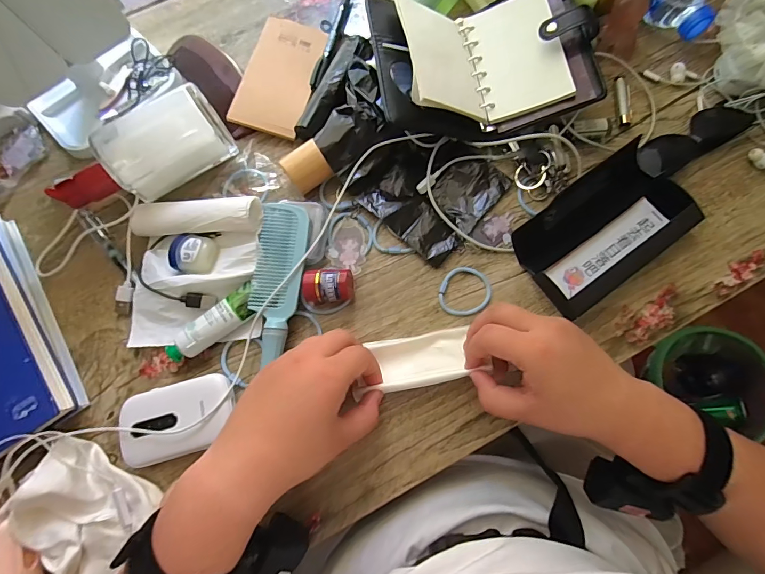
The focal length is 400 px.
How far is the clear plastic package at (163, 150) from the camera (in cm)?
38.2
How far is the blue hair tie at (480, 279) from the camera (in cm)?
38.2
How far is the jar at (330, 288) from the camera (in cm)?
37.1
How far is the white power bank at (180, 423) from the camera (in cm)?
34.5
